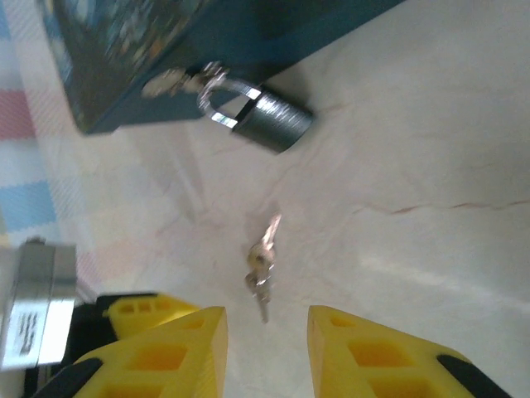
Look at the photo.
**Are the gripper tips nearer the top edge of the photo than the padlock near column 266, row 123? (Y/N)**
N.

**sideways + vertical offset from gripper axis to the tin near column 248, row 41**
Go 0.006 meters left and 0.072 meters up.

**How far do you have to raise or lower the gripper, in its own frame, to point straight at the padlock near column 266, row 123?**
Shift 0.038 meters up.

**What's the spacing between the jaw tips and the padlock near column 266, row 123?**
0.090 meters away.

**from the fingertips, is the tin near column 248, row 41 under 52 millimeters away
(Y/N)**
N

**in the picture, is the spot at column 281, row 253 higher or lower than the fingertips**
In the picture, the spot at column 281, row 253 appears higher than the fingertips.

